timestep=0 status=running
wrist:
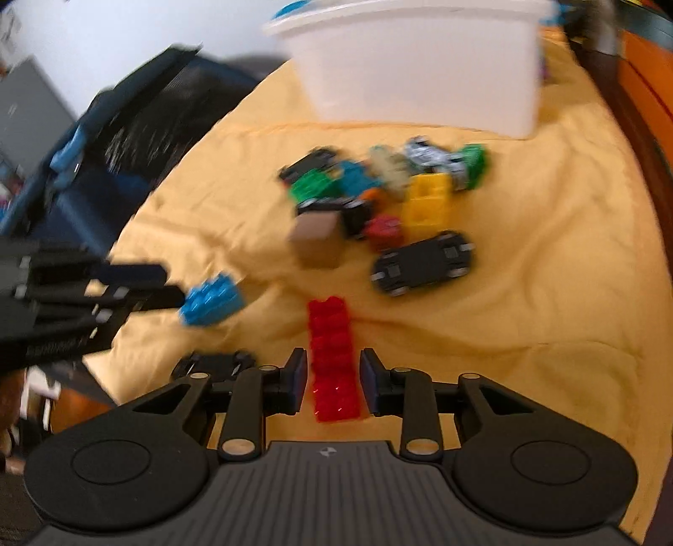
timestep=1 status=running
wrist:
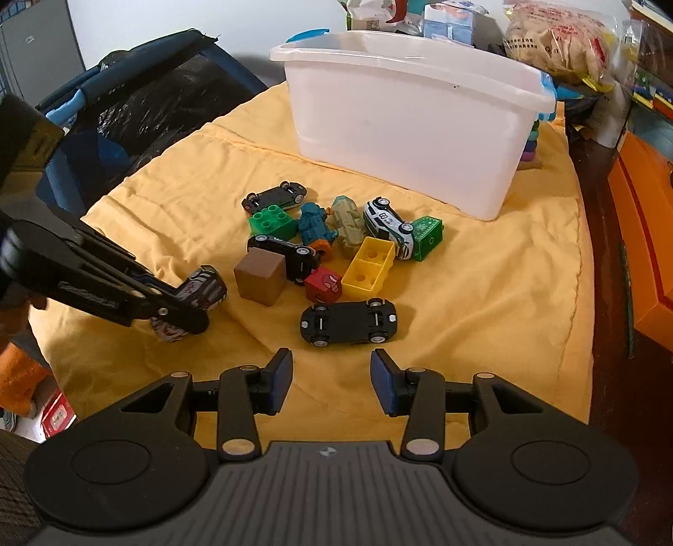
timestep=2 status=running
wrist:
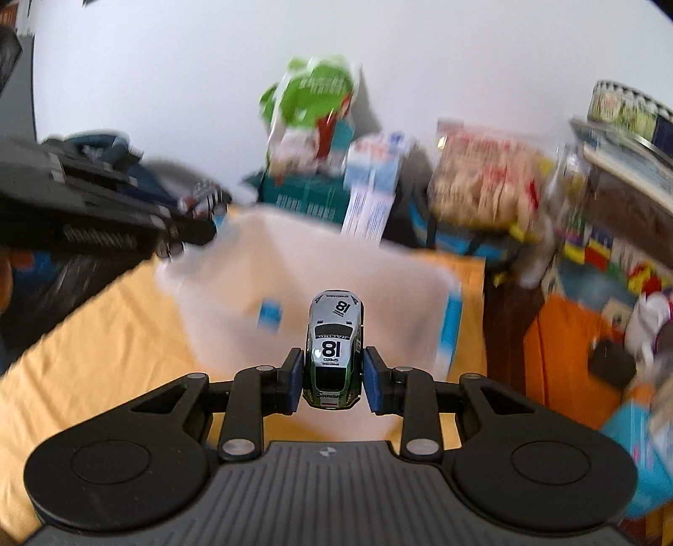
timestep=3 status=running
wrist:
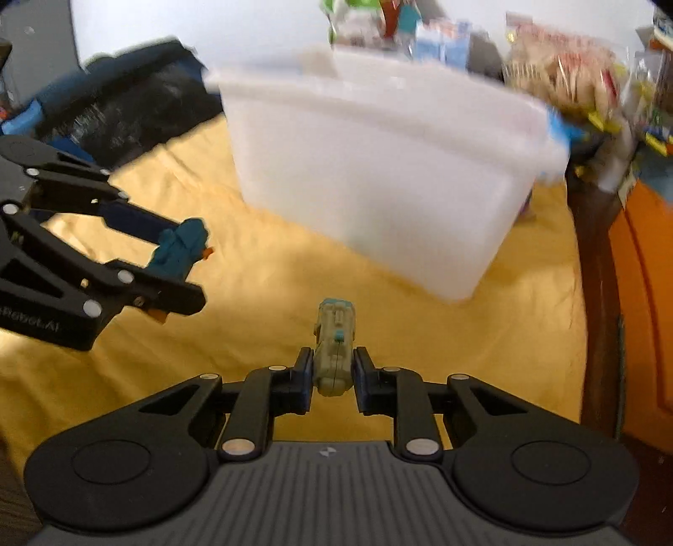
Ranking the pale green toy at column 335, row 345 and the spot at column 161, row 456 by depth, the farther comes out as the pale green toy at column 335, row 345.
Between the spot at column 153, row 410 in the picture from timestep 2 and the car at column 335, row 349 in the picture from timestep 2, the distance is 7.2 cm.
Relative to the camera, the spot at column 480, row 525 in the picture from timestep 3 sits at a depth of 3.5 cm.
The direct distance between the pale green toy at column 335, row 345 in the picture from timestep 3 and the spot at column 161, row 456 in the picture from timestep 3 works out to 8.5 cm.
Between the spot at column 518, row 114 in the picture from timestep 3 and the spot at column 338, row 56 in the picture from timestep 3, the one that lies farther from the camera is the spot at column 338, row 56 in the picture from timestep 3.
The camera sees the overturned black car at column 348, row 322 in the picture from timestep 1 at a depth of 19.1 cm.
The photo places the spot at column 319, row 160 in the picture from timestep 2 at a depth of 54.8 cm.
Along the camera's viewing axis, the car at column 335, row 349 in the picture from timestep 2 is 12.0 cm out.
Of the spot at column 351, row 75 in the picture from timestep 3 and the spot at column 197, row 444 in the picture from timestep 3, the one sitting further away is the spot at column 351, row 75 in the picture from timestep 3.
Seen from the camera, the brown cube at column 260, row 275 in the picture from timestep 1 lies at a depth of 20.6 cm.
